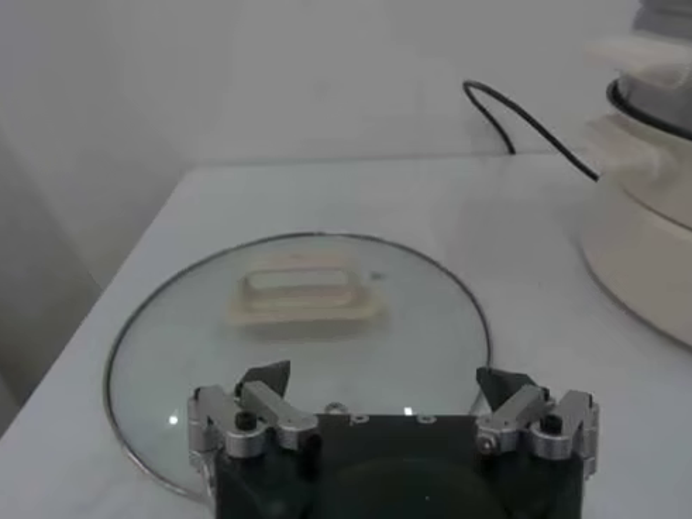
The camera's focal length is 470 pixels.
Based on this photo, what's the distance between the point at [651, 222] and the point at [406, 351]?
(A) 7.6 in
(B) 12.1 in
(A) 7.6 in
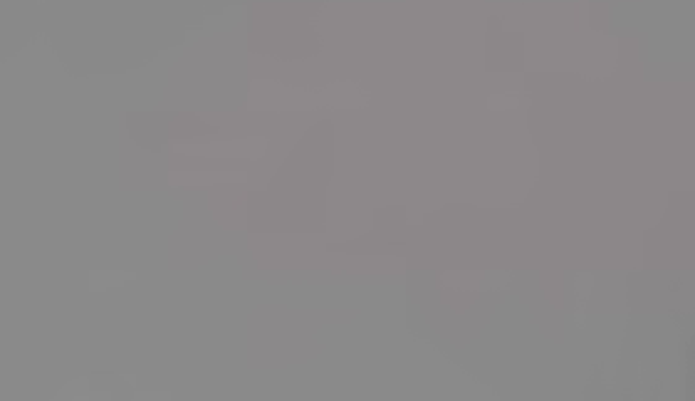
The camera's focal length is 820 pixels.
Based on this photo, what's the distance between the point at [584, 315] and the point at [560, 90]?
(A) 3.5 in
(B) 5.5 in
(B) 5.5 in
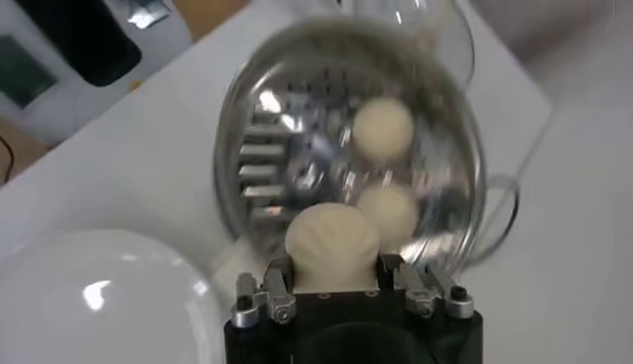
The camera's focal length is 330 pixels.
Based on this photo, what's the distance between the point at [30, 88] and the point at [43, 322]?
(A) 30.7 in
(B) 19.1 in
(A) 30.7 in
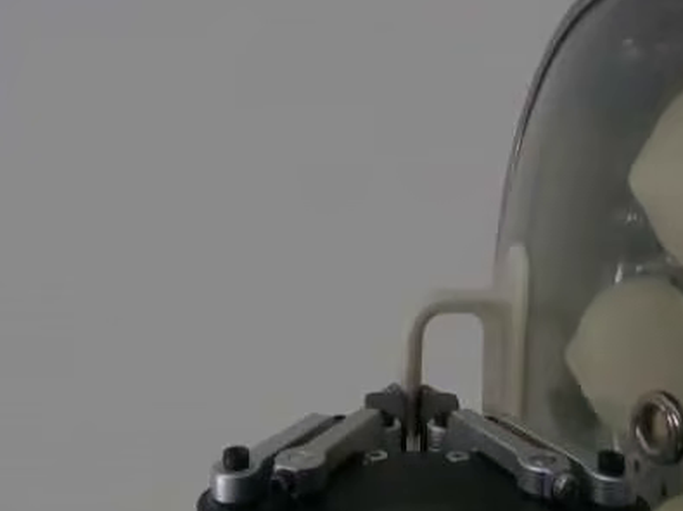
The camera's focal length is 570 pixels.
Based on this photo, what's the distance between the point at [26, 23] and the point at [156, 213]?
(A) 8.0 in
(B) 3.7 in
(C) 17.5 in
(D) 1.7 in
(A) 8.0 in
